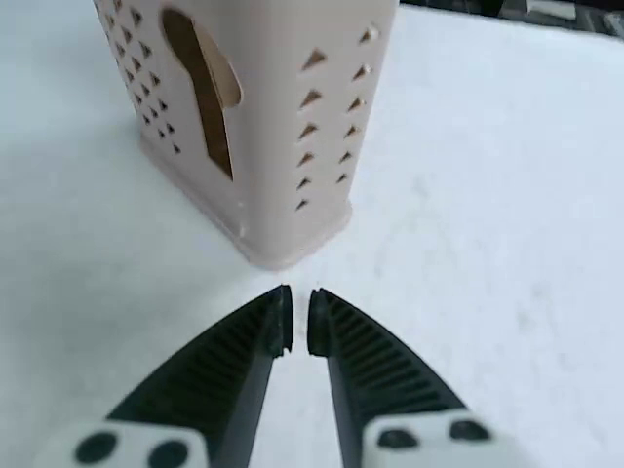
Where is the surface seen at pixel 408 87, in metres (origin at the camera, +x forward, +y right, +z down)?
(0.330, 0.065, -0.110)

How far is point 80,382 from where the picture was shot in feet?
0.63

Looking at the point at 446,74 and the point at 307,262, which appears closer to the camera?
the point at 307,262

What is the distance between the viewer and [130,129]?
0.28m

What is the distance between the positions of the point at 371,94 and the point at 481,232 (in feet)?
0.39

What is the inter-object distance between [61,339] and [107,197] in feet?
0.28

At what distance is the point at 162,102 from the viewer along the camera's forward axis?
0.713 ft

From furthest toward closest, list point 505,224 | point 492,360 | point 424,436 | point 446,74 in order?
1. point 446,74
2. point 505,224
3. point 492,360
4. point 424,436

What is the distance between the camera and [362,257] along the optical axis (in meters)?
0.24

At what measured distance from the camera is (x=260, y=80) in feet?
0.45

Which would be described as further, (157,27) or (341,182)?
(341,182)

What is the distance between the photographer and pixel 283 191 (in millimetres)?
186

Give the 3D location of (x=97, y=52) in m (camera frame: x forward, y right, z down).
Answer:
(0.328, -0.166, -0.136)

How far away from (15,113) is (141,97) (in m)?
0.12

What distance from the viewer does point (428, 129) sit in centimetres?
30.3

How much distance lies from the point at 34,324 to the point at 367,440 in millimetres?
193

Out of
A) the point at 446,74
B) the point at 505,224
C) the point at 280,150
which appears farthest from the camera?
the point at 446,74

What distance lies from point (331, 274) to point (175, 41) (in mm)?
129

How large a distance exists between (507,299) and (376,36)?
0.15 meters

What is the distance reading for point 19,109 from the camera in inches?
11.27

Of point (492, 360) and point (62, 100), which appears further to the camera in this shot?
point (62, 100)

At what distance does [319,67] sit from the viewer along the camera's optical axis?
14.1 cm

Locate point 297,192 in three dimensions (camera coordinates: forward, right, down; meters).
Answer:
(0.192, -0.010, -0.018)
